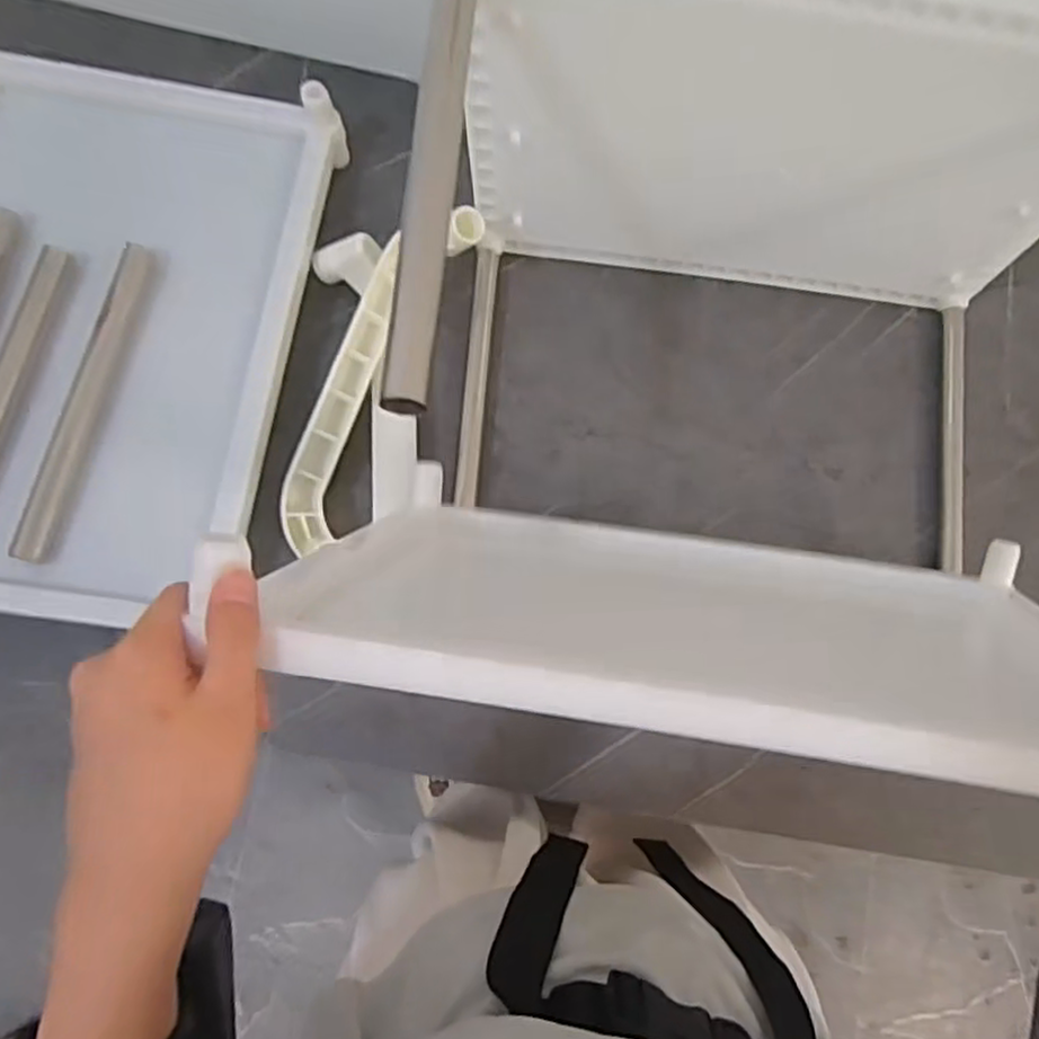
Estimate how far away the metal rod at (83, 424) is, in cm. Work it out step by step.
Edges: (145, 248), (26, 563)
Actual span: about 26.0 cm
Span in the image = sqrt((145 - 26)^2 + (563 - 248)^2) = 337 px
Focal length: about 760 px
Distance = focal length * actual span / span in the image = 760 * 26.0 / 337 = 58.6 cm
